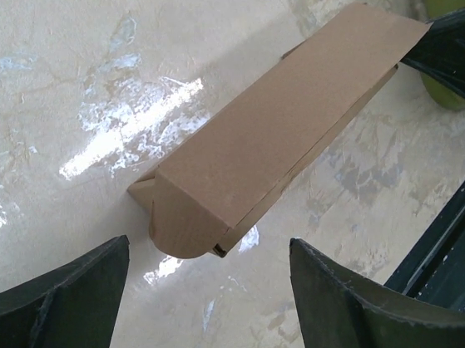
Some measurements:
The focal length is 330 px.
(1) Approach-axis distance from fingertips to the paper box seen at [206, 193], please.
[a] 1.6 cm [b] 7.3 cm [c] 3.4 cm
Solution: [a] 1.6 cm
